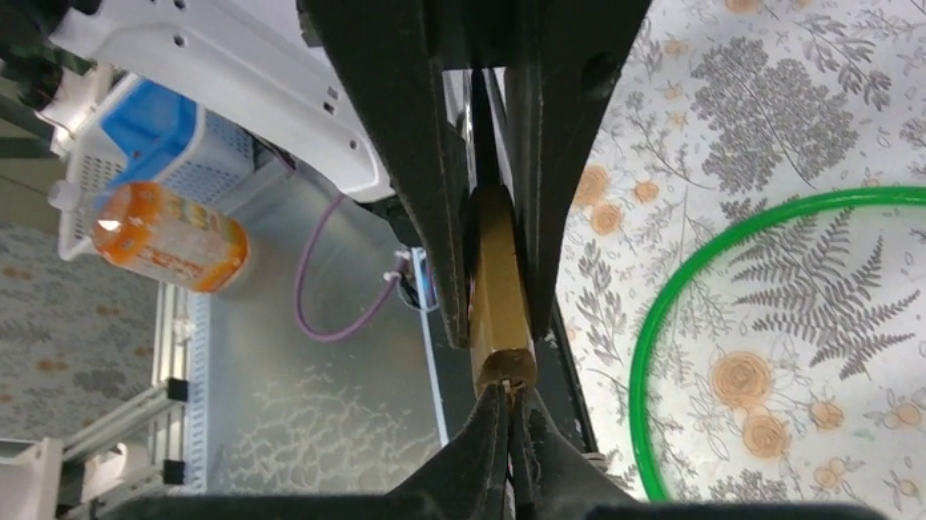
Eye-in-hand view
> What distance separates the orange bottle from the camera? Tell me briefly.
Somewhere near 652 millimetres.
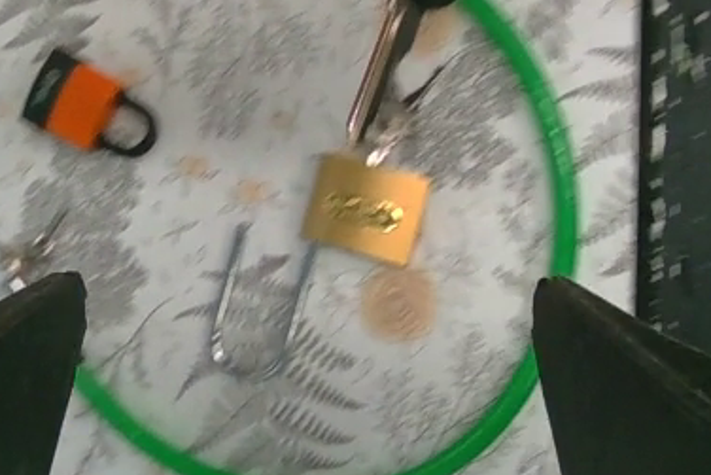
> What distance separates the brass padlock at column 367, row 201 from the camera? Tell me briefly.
Somewhere near 405 millimetres.
